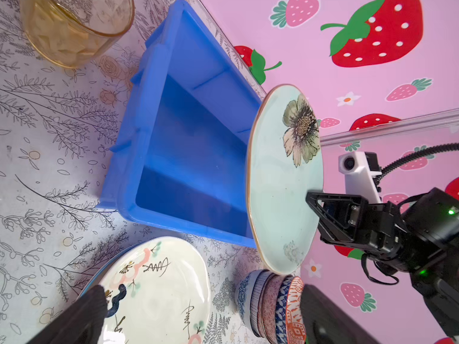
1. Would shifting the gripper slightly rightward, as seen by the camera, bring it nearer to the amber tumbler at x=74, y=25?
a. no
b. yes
a. no
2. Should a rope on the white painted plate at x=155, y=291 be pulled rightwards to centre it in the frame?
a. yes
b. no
a. yes
